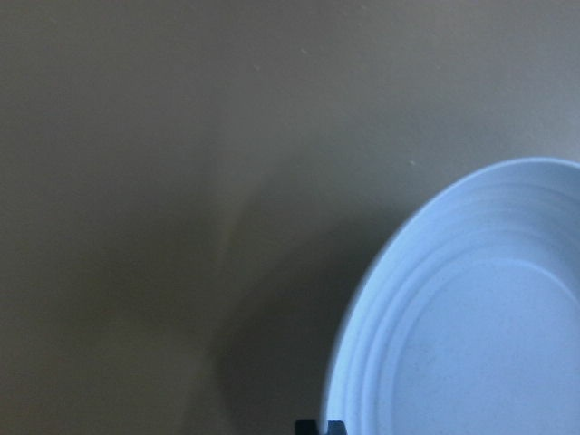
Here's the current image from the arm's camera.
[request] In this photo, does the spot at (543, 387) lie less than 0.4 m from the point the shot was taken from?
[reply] yes
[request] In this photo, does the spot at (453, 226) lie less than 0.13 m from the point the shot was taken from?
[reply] no
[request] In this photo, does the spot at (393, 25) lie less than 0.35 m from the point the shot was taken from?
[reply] yes
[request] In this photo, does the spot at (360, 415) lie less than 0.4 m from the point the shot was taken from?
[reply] yes
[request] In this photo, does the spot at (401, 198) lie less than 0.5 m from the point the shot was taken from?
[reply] yes
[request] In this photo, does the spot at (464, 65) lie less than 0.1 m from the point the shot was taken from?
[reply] no
